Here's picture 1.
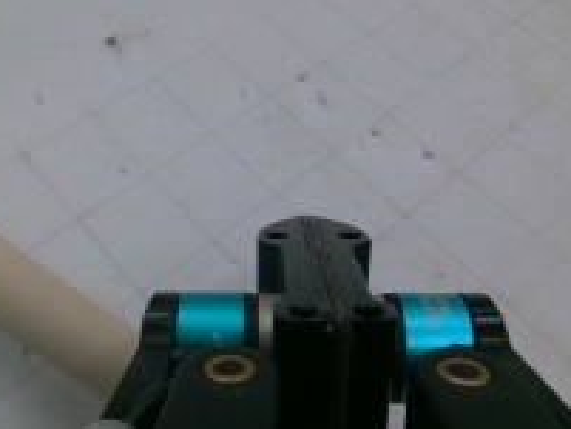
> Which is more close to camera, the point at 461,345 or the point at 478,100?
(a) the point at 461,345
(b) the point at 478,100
a
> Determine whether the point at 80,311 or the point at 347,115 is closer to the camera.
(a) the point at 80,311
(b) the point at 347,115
a
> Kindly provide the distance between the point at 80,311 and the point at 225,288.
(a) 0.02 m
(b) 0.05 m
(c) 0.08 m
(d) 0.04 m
d
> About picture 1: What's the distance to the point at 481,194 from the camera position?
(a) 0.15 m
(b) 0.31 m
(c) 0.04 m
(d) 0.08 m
a
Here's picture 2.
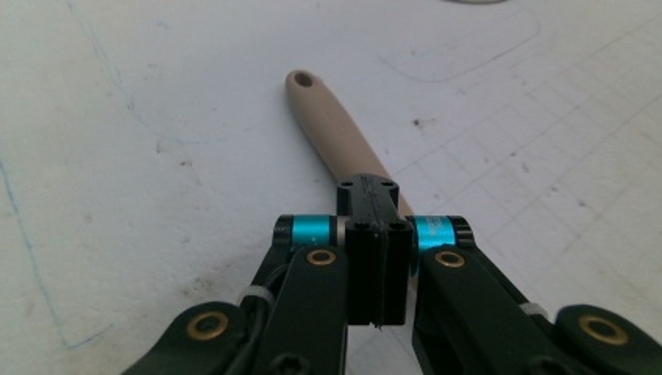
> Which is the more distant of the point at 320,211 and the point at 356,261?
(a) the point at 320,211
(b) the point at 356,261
a
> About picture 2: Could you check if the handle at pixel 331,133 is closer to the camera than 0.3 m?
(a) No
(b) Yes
b
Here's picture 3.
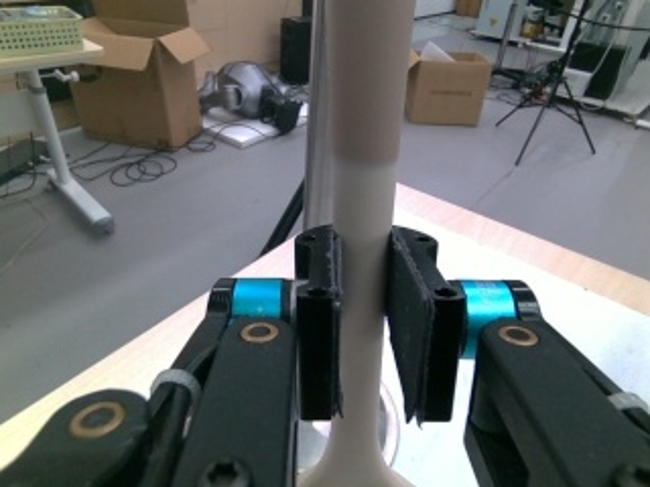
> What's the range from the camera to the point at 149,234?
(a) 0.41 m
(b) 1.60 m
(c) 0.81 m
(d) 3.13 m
b
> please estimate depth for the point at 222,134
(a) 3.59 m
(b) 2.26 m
b
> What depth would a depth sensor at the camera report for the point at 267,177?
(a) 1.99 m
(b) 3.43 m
a
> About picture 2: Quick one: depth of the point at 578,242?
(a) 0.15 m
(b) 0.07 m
a
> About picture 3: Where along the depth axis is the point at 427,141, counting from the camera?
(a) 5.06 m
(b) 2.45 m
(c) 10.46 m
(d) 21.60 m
b
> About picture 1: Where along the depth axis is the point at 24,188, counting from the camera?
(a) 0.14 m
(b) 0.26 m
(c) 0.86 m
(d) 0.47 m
a
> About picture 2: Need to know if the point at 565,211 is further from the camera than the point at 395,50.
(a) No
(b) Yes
a
